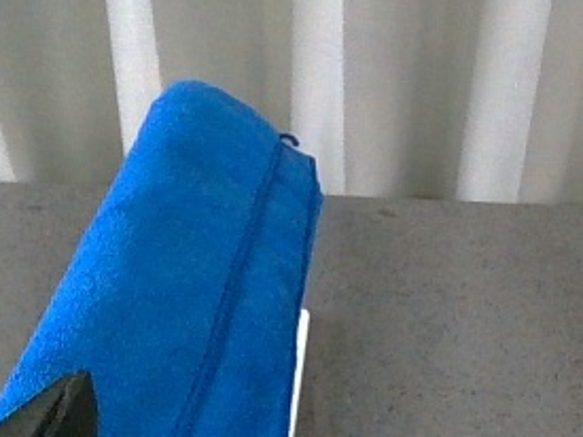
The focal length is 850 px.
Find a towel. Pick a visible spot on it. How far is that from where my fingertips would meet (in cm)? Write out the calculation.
Where the fingertips would meet: pixel (429, 409), depth ≈ 10.2 cm
Towel: pixel (177, 370), depth ≈ 31.9 cm
Forward = object depth − fingertip depth = 31.9 − 10.2 = 21.7 cm
Right of the fingertips ≈ -7.6 cm
Down from the fingertips ≈ 3.1 cm
Distance = √(forward² + right² + down²) = √(21.7² + (-7.6)² + 3.1²) = 23.2 cm
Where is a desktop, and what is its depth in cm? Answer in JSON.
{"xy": [569, 433], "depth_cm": 49.2}
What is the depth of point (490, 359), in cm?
54.3
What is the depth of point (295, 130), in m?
0.700
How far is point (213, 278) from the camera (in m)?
0.366
